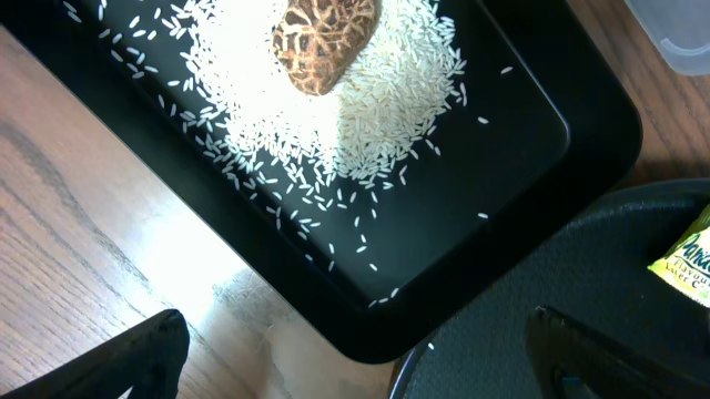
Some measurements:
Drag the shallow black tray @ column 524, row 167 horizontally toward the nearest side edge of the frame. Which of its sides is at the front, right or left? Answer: Right.
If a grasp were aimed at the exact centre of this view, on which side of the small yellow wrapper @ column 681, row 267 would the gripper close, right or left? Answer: Left.
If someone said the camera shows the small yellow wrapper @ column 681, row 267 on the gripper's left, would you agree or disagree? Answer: Disagree.
